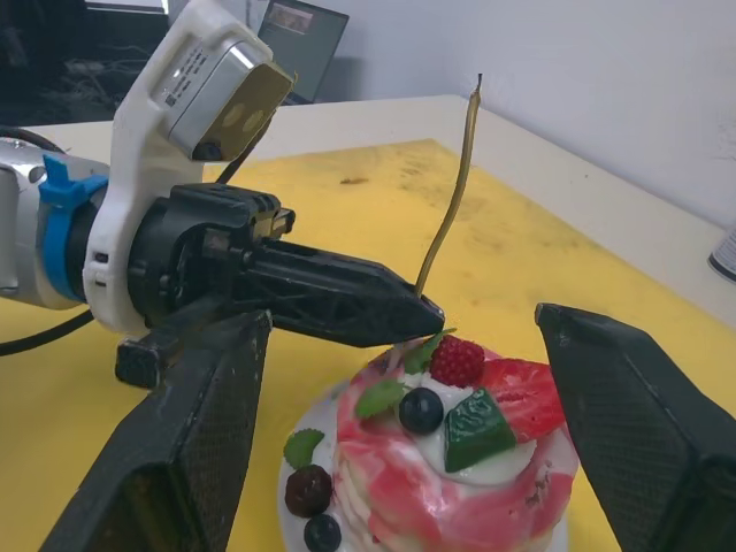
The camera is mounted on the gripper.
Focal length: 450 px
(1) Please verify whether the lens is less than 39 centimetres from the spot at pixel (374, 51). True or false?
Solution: False
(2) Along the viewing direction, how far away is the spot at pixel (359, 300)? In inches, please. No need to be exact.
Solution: 6 inches or so.
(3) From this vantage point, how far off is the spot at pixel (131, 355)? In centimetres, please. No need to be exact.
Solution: About 12 centimetres from the camera.
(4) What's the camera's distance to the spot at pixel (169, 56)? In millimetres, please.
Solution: That's 136 millimetres.
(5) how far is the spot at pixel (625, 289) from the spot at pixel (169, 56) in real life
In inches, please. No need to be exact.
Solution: The distance is about 14 inches.
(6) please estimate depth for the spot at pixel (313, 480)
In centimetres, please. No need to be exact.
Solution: Roughly 18 centimetres from the viewpoint.
